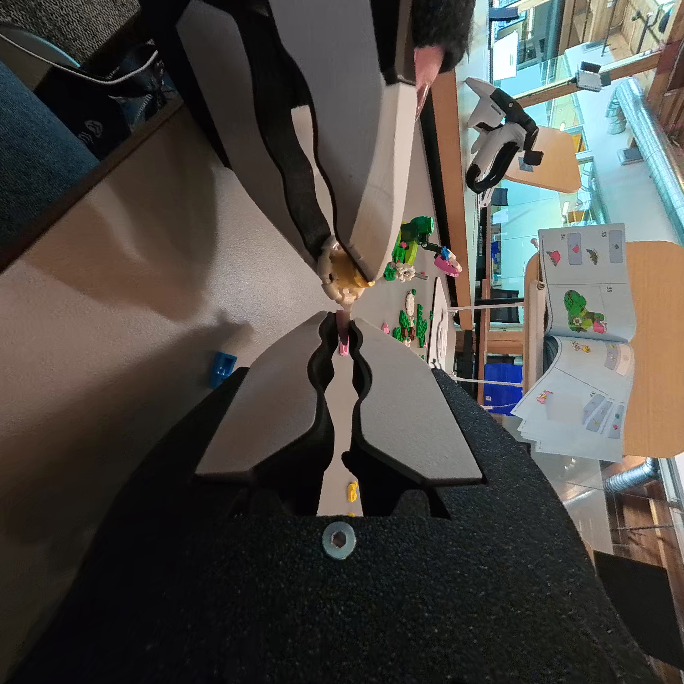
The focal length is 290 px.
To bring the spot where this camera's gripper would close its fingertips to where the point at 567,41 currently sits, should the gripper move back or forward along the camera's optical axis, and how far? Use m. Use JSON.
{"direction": "forward", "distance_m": 4.467}

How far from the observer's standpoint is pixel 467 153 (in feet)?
1.84

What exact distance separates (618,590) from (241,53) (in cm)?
188.7

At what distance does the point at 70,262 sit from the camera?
7.6cm

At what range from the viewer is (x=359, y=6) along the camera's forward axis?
6.2cm

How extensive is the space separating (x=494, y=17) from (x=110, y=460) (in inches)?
177.94

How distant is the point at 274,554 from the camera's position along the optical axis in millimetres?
47

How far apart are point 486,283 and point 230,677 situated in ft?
8.16

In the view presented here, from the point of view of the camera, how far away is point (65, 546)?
76mm

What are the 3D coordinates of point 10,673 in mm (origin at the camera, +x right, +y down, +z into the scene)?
(-78, 78, 68)

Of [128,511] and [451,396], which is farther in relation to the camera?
[451,396]

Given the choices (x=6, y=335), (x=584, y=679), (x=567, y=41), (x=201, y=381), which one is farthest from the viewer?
(x=567, y=41)

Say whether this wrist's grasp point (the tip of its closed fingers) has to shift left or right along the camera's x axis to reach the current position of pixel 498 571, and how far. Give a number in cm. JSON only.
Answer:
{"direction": "right", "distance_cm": 2.5}

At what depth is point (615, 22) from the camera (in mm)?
4515

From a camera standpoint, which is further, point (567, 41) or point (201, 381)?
point (567, 41)

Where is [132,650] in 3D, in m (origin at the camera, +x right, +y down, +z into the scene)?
(-0.028, 0.041, 0.038)

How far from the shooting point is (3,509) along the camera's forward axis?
66 millimetres

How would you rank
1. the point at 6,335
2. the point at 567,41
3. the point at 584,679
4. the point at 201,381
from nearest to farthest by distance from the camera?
the point at 584,679 → the point at 6,335 → the point at 201,381 → the point at 567,41

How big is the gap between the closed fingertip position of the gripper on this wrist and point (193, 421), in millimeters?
85

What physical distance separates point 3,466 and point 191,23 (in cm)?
13.0

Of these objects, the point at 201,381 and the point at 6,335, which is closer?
the point at 6,335

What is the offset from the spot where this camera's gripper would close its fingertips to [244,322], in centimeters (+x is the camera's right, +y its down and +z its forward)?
(-4.5, 0.1, -1.3)

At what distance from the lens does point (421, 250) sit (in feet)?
1.45

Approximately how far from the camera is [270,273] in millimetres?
145

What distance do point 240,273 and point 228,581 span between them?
0.11m

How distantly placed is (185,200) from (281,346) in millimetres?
64

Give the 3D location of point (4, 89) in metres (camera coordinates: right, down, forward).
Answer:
(-0.173, -0.129, 0.147)
